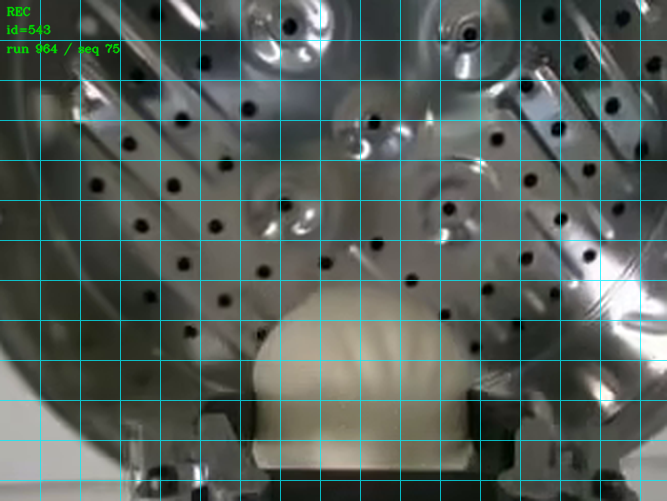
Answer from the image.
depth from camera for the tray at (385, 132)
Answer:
The tray at (385, 132) is at a depth of 10.8 inches.
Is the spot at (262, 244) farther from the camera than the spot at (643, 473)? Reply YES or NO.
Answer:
NO
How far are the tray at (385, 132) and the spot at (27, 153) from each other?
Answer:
The real-world distance between the tray at (385, 132) and the spot at (27, 153) is approximately 5.5 inches.
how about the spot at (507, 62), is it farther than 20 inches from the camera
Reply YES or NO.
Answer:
NO
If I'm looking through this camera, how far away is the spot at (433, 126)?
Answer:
The spot at (433, 126) has a depth from the camera of 10.8 inches.
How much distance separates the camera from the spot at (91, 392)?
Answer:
By my estimate, the spot at (91, 392) is 10.1 inches from the camera.
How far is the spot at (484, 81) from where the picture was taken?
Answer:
The spot at (484, 81) sits 10.6 inches from the camera.
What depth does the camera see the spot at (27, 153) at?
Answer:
The spot at (27, 153) is at a depth of 10.1 inches.
